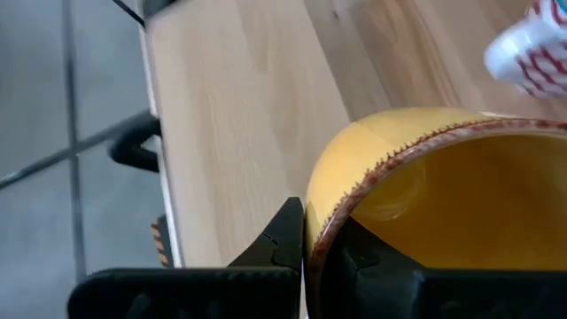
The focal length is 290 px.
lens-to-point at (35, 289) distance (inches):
61.6
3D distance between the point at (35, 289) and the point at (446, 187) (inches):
84.8
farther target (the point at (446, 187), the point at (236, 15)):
point at (236, 15)
